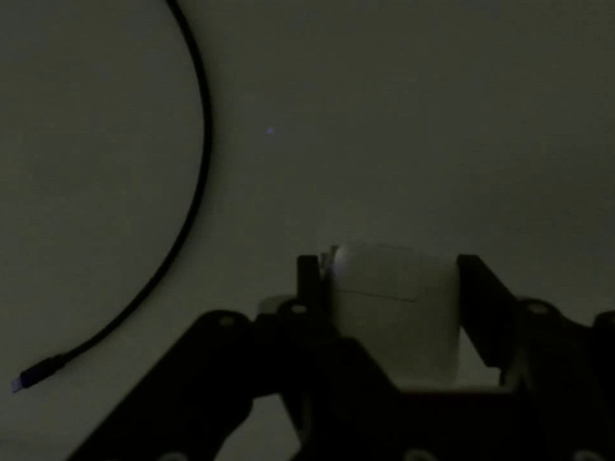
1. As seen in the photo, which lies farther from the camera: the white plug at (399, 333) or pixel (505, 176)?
Pixel (505, 176).
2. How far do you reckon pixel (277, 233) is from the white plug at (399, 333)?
8 centimeters.
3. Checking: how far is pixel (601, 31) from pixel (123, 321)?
24 centimeters.
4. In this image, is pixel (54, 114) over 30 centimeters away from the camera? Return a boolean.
False
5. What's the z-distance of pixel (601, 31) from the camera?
19 centimeters.
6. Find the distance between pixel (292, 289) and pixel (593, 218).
14 centimeters.
